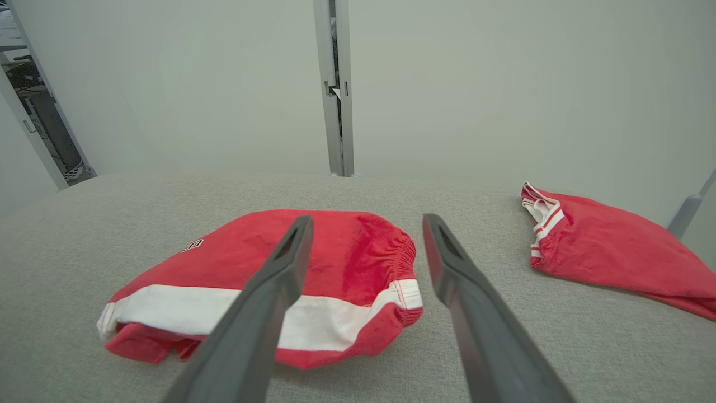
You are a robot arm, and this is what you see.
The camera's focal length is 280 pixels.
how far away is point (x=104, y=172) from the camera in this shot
The depth is 104.2 centimeters.
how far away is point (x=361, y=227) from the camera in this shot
The depth is 24.6 centimeters.
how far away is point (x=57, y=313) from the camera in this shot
The depth is 27.2 centimeters.
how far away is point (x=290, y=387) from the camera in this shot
The depth is 21.2 centimeters.
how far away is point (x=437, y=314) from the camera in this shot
The depth is 25.6 centimeters.
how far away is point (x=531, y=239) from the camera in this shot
The depth is 34.6 centimeters.
